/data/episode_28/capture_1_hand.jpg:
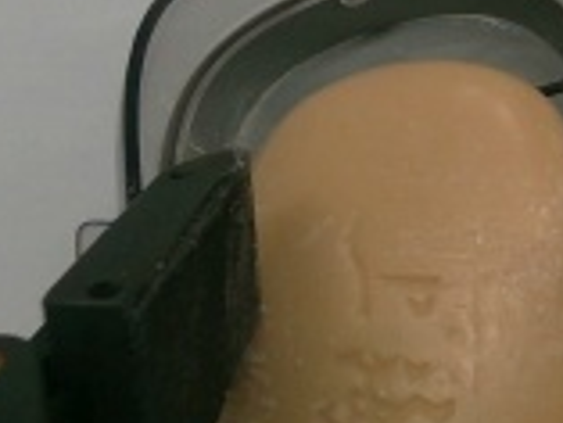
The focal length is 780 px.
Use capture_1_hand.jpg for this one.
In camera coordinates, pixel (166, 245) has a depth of 7.6 centimetres.
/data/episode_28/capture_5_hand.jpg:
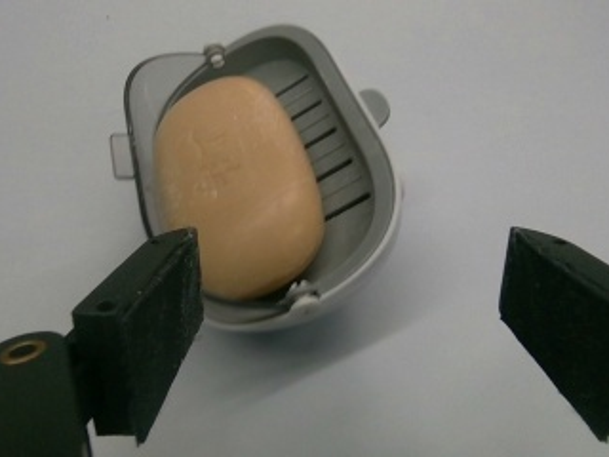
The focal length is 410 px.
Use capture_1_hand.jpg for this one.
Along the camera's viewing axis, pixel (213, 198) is 8.5 centimetres out.
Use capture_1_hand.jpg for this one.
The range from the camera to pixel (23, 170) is 18.1 centimetres.
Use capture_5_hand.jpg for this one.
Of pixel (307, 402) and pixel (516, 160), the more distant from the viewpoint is pixel (516, 160).
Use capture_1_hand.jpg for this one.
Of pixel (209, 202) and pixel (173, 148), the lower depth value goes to pixel (209, 202).
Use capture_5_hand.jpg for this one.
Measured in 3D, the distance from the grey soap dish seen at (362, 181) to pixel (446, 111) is 11.1 centimetres.
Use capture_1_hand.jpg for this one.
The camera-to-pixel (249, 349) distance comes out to 9.1 centimetres.
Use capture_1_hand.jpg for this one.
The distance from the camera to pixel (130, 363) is 6.9 centimetres.
